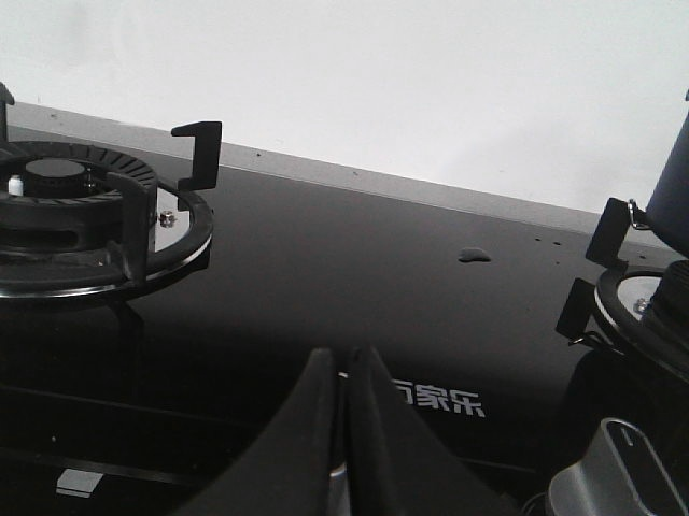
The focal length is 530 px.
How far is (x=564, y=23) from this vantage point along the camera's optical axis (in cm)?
51.1

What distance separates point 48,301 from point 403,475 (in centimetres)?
22.7

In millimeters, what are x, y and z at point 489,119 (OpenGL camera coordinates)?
(148, 120, -547)

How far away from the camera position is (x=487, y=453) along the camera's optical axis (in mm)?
210

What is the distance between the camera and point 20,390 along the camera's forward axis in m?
0.20

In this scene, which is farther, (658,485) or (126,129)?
(126,129)

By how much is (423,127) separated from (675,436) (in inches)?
14.76

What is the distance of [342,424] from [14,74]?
565 millimetres

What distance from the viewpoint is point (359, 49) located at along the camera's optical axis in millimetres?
520

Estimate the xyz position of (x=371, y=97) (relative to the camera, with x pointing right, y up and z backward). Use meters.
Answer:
(0.027, 0.141, -0.538)

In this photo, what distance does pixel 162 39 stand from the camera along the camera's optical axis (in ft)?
1.69

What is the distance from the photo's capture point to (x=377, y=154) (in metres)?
0.56

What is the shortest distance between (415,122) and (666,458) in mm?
388

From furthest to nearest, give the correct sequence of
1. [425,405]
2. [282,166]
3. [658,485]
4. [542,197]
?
1. [542,197]
2. [282,166]
3. [425,405]
4. [658,485]

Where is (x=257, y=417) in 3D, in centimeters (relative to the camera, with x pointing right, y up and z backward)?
(-3.3, -6.9, -20.4)

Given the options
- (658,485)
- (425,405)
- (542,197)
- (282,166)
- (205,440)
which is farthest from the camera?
(542,197)

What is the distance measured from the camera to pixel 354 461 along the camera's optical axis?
0.09m

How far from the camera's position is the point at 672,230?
1.004 ft

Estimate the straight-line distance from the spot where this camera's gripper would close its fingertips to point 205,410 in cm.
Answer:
10.7

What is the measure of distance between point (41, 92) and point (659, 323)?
57.1 centimetres

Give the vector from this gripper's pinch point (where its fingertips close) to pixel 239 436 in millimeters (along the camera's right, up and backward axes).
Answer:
(-38, -40, -79)

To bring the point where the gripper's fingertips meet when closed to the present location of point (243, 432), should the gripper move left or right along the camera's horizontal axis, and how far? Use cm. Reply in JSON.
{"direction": "left", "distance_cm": 3.7}

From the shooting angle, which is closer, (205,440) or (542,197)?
(205,440)

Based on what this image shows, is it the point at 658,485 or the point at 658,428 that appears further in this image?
the point at 658,428

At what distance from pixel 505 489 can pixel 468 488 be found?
0.489ft

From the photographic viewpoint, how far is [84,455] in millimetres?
177

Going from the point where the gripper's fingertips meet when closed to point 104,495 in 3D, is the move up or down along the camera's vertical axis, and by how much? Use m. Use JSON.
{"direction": "down", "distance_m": 0.047}
